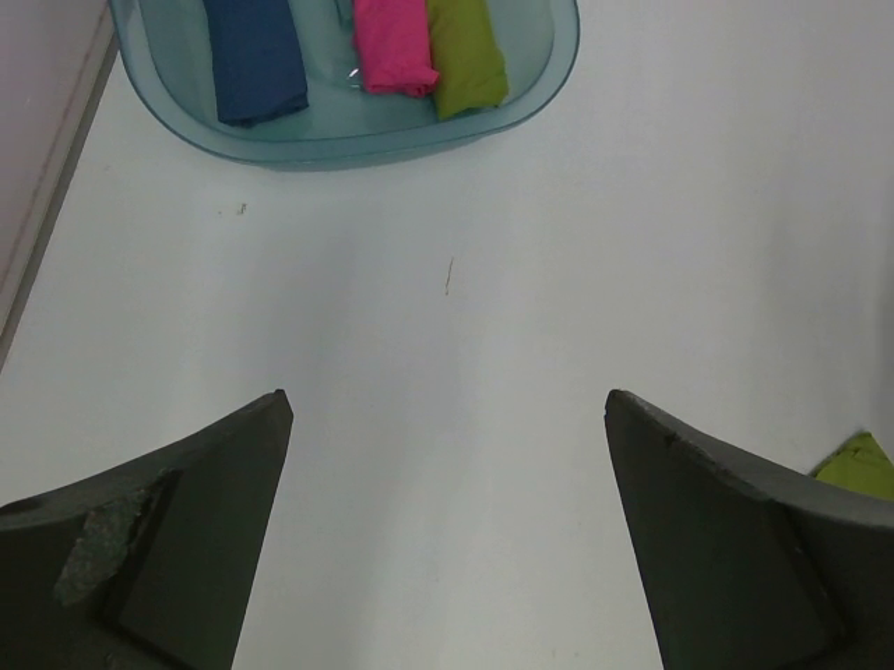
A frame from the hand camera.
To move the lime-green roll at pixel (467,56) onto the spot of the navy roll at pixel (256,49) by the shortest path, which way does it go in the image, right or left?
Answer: left
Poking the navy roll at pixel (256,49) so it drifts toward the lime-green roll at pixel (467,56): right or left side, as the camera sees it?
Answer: left
